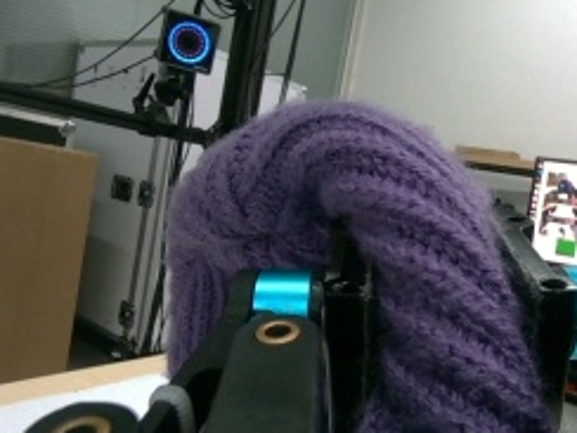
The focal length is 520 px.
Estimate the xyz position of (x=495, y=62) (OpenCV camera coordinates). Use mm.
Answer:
(1354, -1011, 3218)

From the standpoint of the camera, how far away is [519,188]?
10.436ft

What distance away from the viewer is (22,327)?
1.873m

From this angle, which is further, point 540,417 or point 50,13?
point 50,13

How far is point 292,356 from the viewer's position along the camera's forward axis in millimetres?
67

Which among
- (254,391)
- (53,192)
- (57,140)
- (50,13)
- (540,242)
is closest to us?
(254,391)

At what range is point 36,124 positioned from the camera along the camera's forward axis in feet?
7.035

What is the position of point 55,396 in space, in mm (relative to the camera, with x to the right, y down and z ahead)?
(-248, 196, 597)

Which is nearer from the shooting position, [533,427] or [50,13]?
[533,427]

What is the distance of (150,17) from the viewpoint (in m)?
2.978

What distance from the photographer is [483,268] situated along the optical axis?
79 millimetres

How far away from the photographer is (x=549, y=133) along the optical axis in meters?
2.978

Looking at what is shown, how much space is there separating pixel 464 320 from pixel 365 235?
0.021 m

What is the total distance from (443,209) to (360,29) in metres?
4.123

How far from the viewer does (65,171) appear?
191.6 centimetres

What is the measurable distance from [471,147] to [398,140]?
3.295 meters

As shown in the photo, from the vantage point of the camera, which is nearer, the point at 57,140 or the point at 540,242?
the point at 540,242

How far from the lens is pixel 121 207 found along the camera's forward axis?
2318mm

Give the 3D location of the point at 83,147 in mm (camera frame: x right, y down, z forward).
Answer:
(-891, -302, 2471)

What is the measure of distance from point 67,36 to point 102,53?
16.4cm

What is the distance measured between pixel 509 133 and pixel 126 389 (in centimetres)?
307.6

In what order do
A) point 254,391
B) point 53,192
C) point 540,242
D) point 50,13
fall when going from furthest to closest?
point 50,13 > point 53,192 > point 540,242 > point 254,391

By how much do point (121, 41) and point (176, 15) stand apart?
5.716ft
